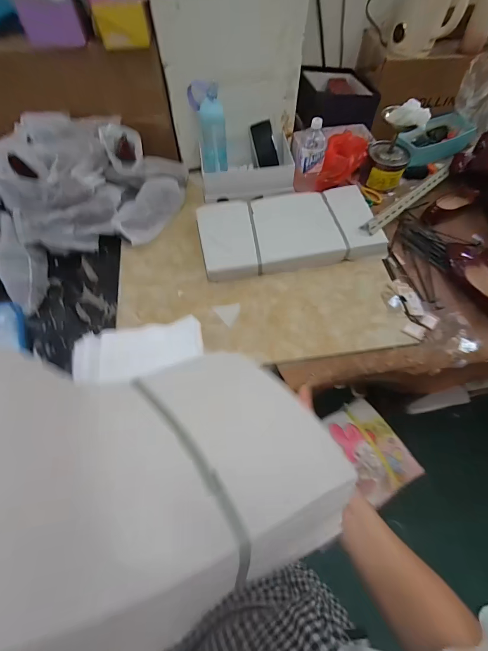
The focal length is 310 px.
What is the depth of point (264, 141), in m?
1.074
